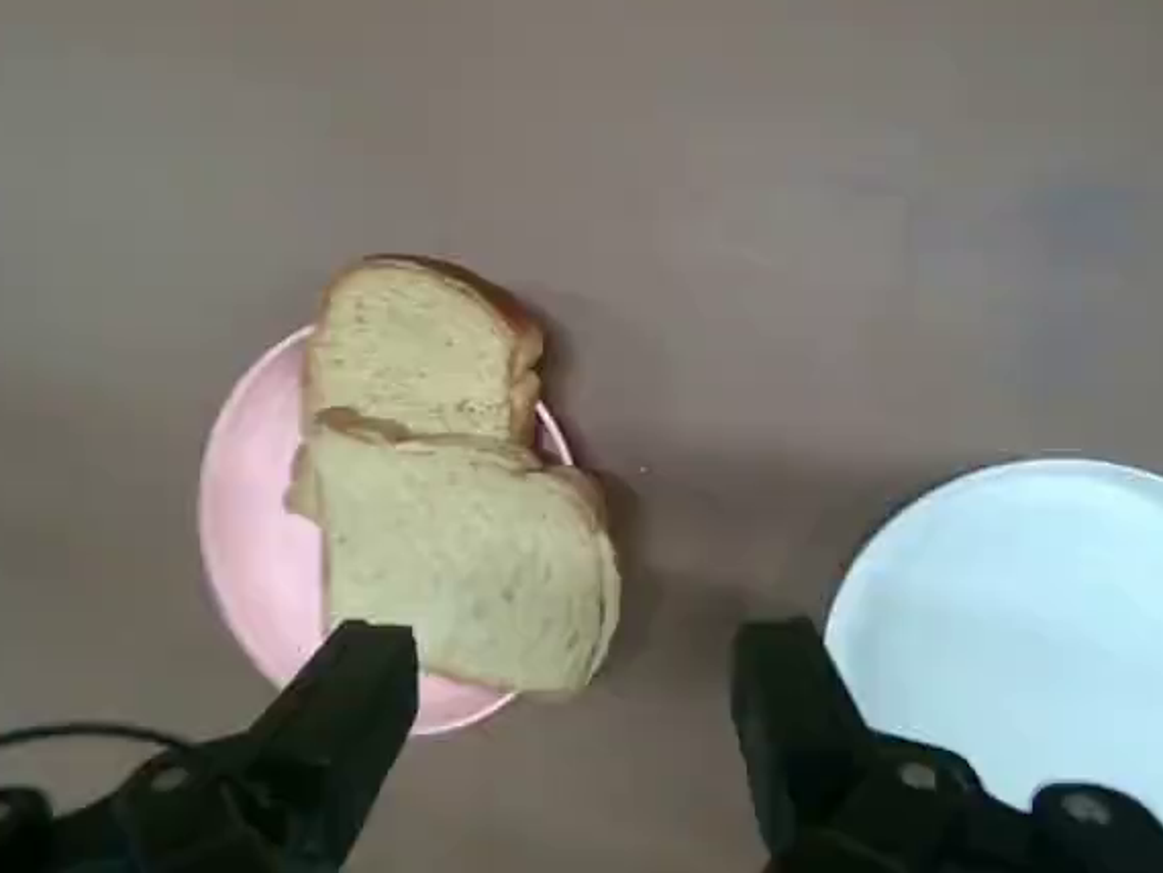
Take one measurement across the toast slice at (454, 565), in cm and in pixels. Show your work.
Actual size ≈ 10.7 cm
Edge pixels: (432, 669), (481, 439)
Size in pixels = √((481 − 432)² + (669 − 439)²) = 235 px
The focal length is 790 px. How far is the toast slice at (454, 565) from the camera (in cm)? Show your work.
Distance = focal length × actual size / size in pixels = 790 × 10.7 / 235 = 36.0 cm
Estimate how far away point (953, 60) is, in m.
0.326
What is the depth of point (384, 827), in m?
0.409
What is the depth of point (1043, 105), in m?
0.319
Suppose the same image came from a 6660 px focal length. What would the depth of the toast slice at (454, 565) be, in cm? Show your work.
Distance = focal length × actual size / size in pixels = 6660 × 10.7 / 235 = 303.2 cm
